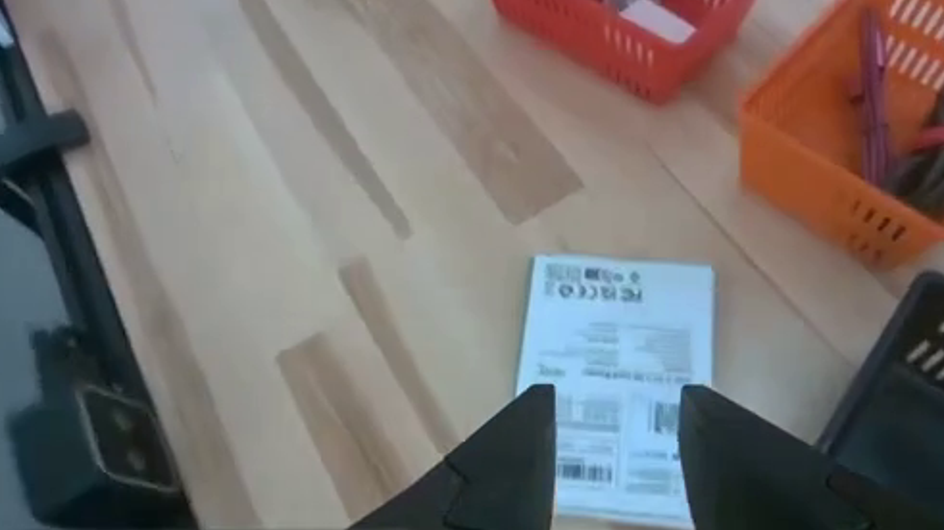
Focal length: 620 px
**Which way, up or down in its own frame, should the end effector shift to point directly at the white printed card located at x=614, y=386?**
The gripper should go down.

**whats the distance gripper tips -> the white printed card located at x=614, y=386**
The gap is 0.154 metres.

